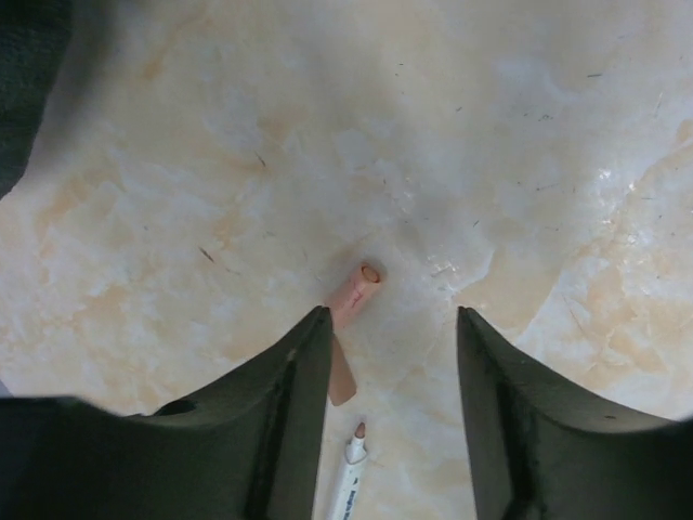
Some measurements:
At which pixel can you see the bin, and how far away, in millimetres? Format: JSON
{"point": null, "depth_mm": null}

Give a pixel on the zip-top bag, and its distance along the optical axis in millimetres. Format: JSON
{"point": null, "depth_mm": null}

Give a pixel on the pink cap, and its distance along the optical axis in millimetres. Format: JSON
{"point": [360, 287], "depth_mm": 187}

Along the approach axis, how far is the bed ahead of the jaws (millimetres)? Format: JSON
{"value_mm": null}

